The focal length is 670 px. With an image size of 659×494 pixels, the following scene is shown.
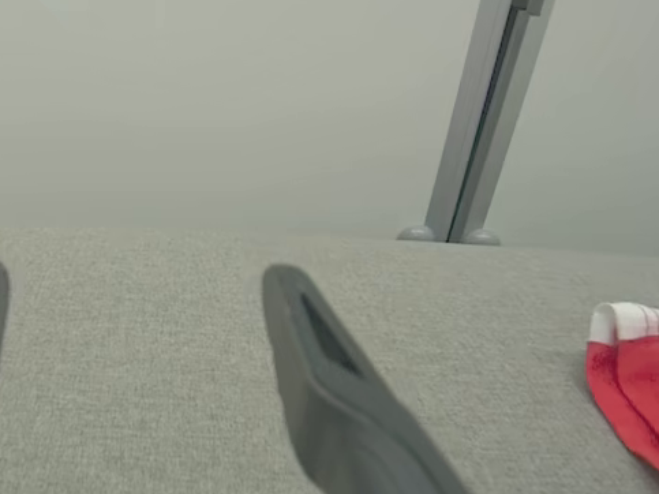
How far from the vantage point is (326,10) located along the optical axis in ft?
2.17

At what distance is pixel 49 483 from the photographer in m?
0.23

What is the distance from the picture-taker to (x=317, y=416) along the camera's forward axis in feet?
0.27

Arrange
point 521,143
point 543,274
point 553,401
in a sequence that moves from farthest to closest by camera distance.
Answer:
point 521,143, point 543,274, point 553,401

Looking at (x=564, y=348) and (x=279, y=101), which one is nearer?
(x=564, y=348)

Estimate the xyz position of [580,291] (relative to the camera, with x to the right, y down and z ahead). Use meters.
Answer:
(0.136, 0.024, 0.421)

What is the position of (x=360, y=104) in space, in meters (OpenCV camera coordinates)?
(0.030, -0.146, 0.712)

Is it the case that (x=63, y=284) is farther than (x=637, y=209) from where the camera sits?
No

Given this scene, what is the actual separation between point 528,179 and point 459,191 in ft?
0.23

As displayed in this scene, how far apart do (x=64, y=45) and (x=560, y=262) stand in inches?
18.93

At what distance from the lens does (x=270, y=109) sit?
0.70m

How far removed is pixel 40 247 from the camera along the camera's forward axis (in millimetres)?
379

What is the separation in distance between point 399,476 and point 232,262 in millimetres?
324

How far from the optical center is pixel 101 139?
2.238 ft

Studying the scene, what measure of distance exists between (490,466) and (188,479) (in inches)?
4.45

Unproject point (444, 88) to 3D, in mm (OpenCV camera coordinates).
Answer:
(110, -160, 719)

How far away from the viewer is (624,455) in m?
0.29

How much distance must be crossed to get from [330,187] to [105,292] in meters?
0.44

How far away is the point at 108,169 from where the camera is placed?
70.0 cm

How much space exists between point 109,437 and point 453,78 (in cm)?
56.4

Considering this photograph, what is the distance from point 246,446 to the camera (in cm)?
25.9

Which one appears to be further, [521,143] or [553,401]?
[521,143]

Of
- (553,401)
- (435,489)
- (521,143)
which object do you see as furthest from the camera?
(521,143)
